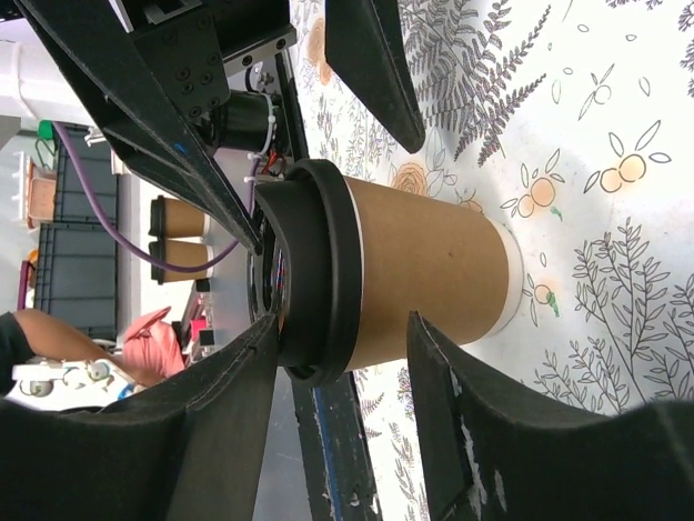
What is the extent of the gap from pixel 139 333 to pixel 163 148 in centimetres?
101.6

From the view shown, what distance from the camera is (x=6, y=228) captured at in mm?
2330

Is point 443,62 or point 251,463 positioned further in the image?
point 443,62

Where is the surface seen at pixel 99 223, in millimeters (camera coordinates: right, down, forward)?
(-1311, -194, 2299)

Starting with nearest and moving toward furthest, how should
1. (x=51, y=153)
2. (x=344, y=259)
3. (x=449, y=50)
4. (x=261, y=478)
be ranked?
(x=344, y=259)
(x=449, y=50)
(x=261, y=478)
(x=51, y=153)

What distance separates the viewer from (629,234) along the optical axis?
0.152 m

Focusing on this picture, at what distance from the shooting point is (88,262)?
7.216 feet

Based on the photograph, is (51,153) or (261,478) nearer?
(261,478)

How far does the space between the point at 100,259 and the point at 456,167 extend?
239.0 cm

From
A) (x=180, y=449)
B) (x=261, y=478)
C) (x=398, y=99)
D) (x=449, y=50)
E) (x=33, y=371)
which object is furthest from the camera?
(x=33, y=371)

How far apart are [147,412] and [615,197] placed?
0.535ft

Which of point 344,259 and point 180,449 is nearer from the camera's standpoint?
point 180,449

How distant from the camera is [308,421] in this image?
0.403m

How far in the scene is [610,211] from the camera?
0.520ft

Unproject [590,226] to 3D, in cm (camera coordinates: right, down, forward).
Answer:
(9.2, -1.3, 16.5)

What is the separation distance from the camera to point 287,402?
45.3cm

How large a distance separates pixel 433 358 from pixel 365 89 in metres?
0.154

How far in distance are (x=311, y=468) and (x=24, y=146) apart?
115.07 inches

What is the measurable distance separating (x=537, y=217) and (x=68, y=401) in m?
1.013

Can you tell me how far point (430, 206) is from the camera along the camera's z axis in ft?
0.607

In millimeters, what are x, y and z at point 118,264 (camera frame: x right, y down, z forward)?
(-1182, 23, 2242)

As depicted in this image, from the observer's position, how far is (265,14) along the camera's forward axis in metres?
0.210

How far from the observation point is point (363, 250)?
0.150 m
